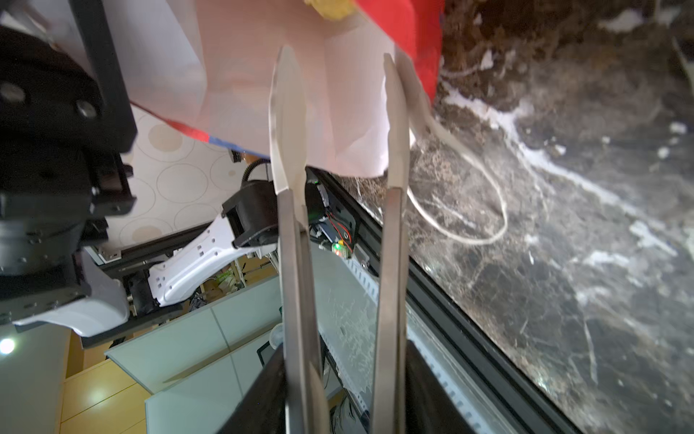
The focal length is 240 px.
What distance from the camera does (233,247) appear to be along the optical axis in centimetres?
34.9

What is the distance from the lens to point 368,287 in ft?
1.27

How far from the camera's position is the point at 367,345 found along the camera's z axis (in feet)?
1.49

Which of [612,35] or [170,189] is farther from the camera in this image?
[170,189]

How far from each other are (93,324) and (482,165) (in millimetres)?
452

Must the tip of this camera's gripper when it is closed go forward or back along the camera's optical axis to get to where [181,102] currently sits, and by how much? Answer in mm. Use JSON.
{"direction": "forward", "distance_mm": 51}

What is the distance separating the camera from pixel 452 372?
0.908 feet

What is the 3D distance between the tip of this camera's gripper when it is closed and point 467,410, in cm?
27.7

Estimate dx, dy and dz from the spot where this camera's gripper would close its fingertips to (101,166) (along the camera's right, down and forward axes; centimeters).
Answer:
(-13.3, -7.5, 3.7)

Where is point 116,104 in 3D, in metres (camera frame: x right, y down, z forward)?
(-0.114, -0.051, 0.119)

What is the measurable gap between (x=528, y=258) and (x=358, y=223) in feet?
0.69

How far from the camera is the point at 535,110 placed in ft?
0.49

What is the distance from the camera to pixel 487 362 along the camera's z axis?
23.5cm

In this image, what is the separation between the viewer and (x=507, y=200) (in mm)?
179

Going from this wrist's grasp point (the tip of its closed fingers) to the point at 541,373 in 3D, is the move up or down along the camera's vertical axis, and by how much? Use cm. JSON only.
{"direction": "down", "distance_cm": 6.9}

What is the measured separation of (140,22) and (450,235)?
0.25 meters

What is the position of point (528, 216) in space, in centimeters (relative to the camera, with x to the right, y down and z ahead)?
(12.7, 0.1, 17.0)

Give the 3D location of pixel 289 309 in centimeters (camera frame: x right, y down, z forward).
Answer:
(-1.9, 3.0, 8.2)

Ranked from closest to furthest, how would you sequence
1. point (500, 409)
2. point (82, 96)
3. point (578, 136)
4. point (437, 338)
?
point (82, 96) < point (578, 136) < point (500, 409) < point (437, 338)

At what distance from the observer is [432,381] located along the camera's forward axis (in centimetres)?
7.1

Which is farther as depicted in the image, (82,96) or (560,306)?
(560,306)

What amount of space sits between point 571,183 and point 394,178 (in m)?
0.12

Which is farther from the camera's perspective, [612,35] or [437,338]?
[437,338]

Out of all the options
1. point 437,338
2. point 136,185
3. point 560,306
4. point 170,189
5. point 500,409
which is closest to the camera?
point 560,306

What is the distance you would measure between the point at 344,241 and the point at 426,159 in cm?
18.7

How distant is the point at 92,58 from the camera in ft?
0.34

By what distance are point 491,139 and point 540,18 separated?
0.215 ft
